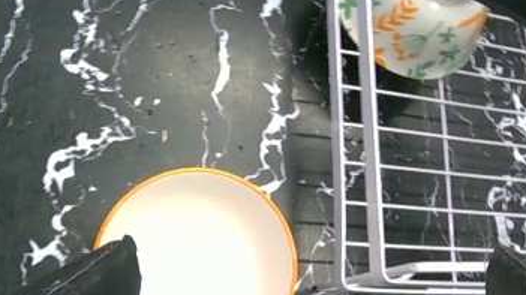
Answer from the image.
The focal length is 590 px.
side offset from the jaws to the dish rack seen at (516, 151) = Right: 6.5 inches.
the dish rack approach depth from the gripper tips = 9.8 inches.
